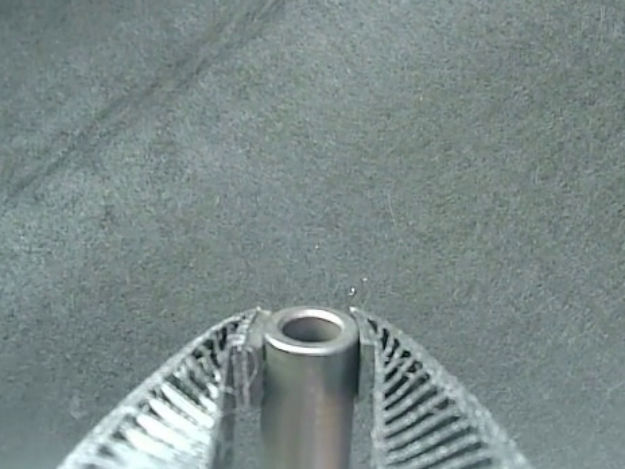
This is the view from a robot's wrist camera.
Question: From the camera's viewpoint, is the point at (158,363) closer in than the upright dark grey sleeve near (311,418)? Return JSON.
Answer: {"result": false}

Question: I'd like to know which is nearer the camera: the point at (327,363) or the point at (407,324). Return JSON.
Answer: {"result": "point at (327,363)"}

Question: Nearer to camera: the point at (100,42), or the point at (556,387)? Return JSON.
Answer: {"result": "point at (556,387)"}

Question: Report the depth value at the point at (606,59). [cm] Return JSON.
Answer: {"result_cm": 22.2}

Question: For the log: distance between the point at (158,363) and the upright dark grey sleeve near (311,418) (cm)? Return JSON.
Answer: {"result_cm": 11.4}

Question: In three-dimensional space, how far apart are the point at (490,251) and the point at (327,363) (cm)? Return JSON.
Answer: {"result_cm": 11.4}

